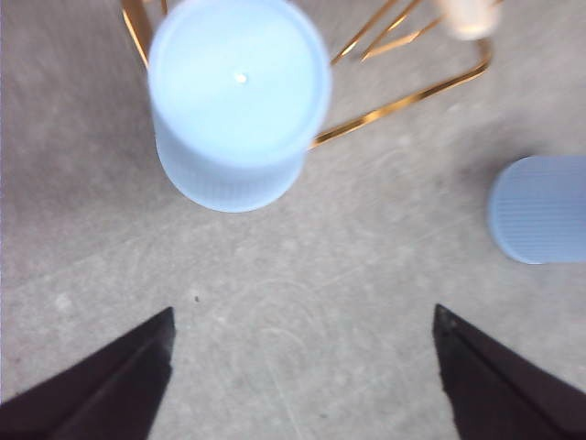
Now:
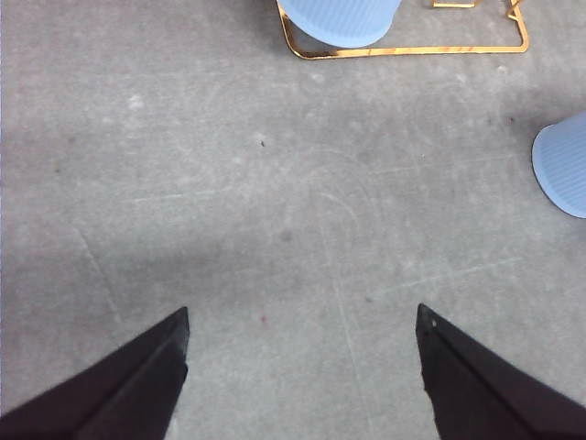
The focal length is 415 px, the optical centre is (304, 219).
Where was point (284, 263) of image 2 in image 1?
[240, 407]
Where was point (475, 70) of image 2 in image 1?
[421, 123]
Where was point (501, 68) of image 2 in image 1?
[453, 107]
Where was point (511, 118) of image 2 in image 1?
[465, 171]
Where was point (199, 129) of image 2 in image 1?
[130, 307]
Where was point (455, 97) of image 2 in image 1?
[397, 170]
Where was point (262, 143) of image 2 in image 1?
[196, 299]
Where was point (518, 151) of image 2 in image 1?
[472, 210]
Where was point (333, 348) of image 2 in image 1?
out of view
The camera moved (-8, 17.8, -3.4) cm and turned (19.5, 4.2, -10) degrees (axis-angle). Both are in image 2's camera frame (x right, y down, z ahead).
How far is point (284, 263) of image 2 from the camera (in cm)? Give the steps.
In image 1: (240, 407)
Lens distortion: small
Without the rotation = (240, 407) rotated by (-19.5, -4.2, 10) degrees = (132, 601)
Parallax in y = 601 - 263 = 338 px
Pixels from centre = 601 - 219 = 382 px
Depth = (focal length · move down - pixels from centre · move ahead) / parallax = (415 · 17.8 - 382 · (-3.4)) / 338 = (7387 - (-1298.8)) / 338 = 8685.8 / 338 = 25.7 cm
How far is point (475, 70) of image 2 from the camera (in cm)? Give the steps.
In image 1: (421, 123)
Lens distortion: small
Without the rotation = (421, 123) rotated by (-19.5, -4.2, 10) degrees = (390, 284)
Parallax in y = 284 - 70 = 214 px
Pixels from centre = 284 - 219 = 65 px
Depth = (focal length · move down - pixels from centre · move ahead) / parallax = (415 · 17.8 - 65 · (-3.4)) / 214 = (7387 - (-221)) / 214 = 7608 / 214 = 35.6 cm
